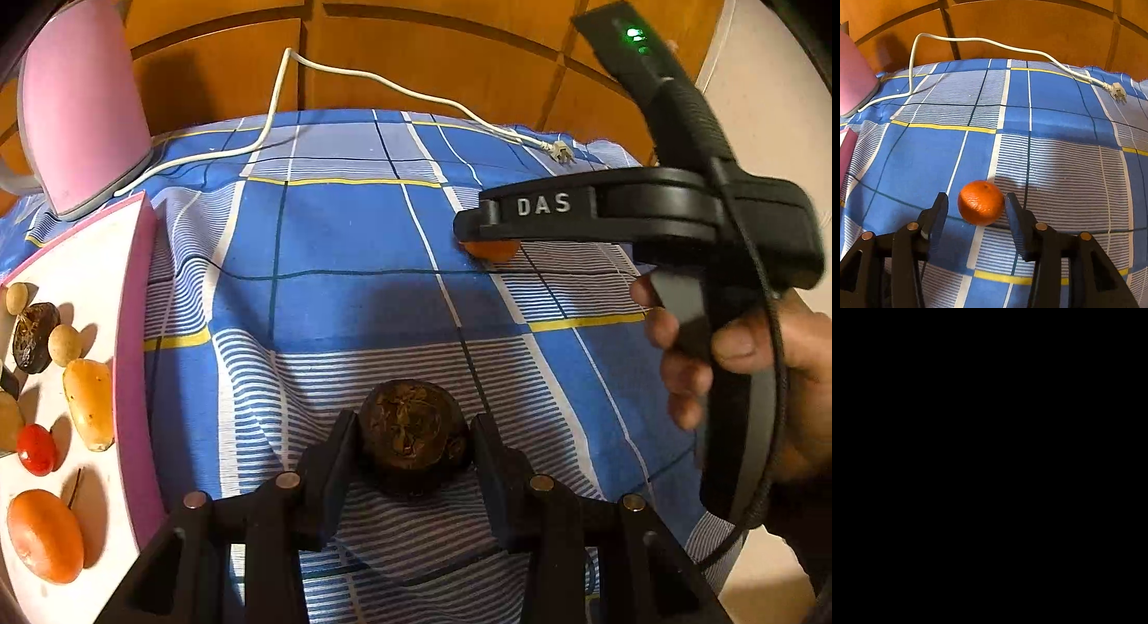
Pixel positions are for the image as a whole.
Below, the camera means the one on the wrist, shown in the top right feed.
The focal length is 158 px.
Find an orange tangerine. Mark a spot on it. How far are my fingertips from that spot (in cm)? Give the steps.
Where the fingertips would meet: pixel (976, 197), depth ≈ 12.9 cm
Orange tangerine: pixel (981, 202), depth ≈ 11.6 cm
Ahead = object depth - fingertip depth = 11.6 - 12.9 = -1.3 cm
Right of the fingertips ≈ 0.3 cm
Down from the fingertips ≈ 0.1 cm
Distance = √(ahead² + right² + down²) = √((-1.3)² + 0.3² + 0.1²) = 1.3 cm
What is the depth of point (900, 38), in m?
0.302
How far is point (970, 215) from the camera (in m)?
0.118
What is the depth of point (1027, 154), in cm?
16.8
